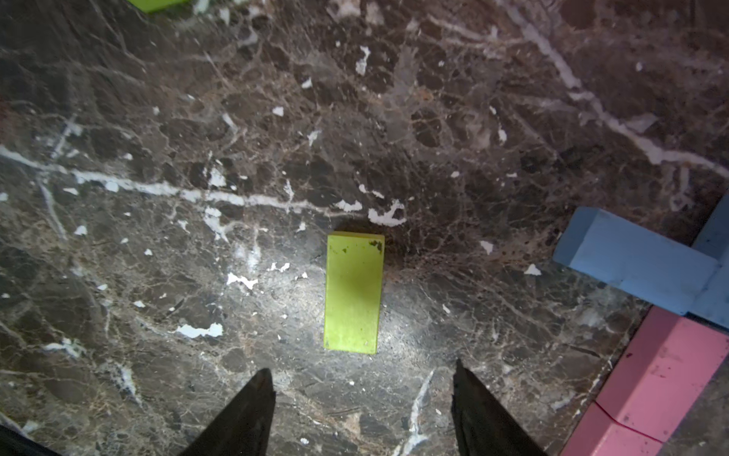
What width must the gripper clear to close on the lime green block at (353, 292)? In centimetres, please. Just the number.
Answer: 2.9
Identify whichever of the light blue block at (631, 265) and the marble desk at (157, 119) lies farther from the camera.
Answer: marble desk
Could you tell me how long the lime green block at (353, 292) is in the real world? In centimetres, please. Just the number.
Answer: 6.0
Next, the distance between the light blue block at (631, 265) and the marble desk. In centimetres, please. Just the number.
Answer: 25.6
